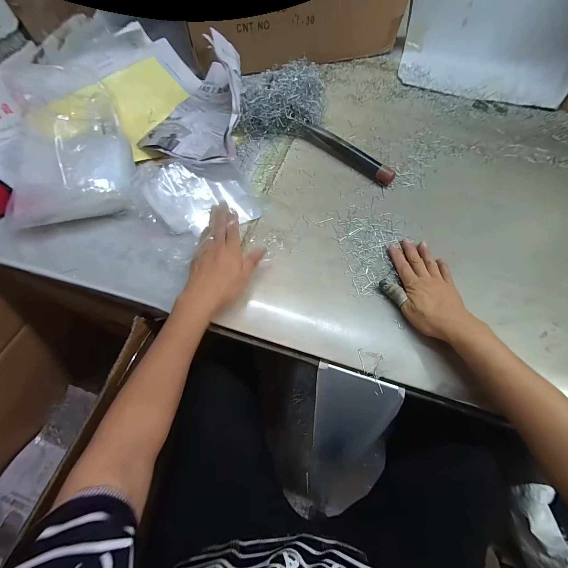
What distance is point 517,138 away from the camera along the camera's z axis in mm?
581

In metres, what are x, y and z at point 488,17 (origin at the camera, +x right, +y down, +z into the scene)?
(0.478, -0.623, 0.608)

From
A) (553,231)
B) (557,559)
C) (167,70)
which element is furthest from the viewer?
(167,70)

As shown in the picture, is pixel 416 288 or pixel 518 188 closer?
pixel 416 288

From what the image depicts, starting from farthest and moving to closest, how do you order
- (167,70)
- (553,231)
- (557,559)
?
(167,70) → (553,231) → (557,559)

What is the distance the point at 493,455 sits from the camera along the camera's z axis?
1.523 feet

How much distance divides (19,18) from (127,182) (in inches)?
15.67

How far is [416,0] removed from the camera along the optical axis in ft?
2.142

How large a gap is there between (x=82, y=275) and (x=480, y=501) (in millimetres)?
773

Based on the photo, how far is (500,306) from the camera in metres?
0.400

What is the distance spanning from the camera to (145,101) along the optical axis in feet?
1.774

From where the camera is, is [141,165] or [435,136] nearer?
[141,165]

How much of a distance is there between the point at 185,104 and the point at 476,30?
71.7cm

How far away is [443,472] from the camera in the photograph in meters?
0.506

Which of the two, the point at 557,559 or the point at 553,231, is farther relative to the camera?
the point at 553,231

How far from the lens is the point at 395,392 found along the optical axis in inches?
13.77

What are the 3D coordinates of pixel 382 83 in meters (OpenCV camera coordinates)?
(0.254, -0.517, 0.673)

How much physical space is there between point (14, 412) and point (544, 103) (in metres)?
1.426

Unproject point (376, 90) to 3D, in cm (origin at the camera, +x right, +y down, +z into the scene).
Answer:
(23.5, -48.9, 65.8)

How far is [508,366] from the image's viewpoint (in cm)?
29.1

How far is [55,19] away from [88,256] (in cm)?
55.1

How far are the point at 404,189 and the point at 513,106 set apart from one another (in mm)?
425

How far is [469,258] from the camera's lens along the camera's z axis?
43.0 cm
